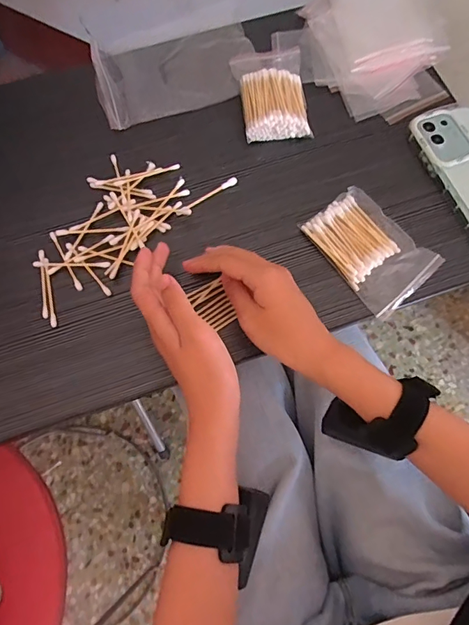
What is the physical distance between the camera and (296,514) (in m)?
0.389

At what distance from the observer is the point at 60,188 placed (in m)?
0.520

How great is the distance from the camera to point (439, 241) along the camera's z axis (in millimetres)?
424

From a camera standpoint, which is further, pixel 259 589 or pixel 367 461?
pixel 367 461

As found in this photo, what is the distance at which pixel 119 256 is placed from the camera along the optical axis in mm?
405

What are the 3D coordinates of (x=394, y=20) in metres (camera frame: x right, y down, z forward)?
(0.177, -0.324, 0.476)

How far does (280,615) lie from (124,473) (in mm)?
526

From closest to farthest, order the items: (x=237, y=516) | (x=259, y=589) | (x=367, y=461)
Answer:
1. (x=237, y=516)
2. (x=259, y=589)
3. (x=367, y=461)

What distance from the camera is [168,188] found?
43.2 centimetres

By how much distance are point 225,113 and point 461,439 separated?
0.383m

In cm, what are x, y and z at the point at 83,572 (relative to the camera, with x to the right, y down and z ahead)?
(-27.0, 46.4, 76.7)

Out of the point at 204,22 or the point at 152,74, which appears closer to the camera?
the point at 152,74

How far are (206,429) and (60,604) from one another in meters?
0.237

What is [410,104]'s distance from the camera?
0.466 metres

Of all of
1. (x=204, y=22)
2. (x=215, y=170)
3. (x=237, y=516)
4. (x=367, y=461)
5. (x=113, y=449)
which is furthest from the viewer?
(x=113, y=449)

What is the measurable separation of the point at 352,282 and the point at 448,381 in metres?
0.597

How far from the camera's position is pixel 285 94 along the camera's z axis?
1.449 feet

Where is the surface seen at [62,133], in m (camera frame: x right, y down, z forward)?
(-0.210, -0.220, 0.527)

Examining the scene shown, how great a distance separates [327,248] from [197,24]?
58.3 cm

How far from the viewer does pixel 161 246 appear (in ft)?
1.249

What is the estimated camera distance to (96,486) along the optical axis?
81.3cm

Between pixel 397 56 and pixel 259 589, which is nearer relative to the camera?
pixel 259 589

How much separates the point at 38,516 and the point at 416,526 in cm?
34.3
